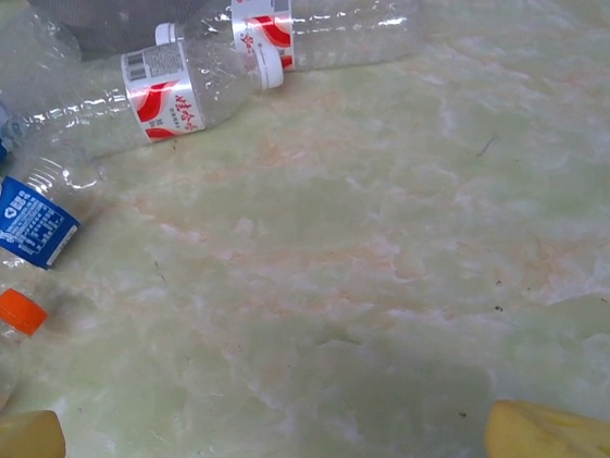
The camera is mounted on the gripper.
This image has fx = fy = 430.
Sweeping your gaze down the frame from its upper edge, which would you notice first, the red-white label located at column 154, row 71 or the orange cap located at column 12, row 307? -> the red-white label
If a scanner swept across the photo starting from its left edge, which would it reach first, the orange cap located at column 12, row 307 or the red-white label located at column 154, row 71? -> the orange cap
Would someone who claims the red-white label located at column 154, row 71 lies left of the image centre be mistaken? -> no
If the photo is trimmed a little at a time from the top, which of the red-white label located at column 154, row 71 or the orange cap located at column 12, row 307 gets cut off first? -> the red-white label
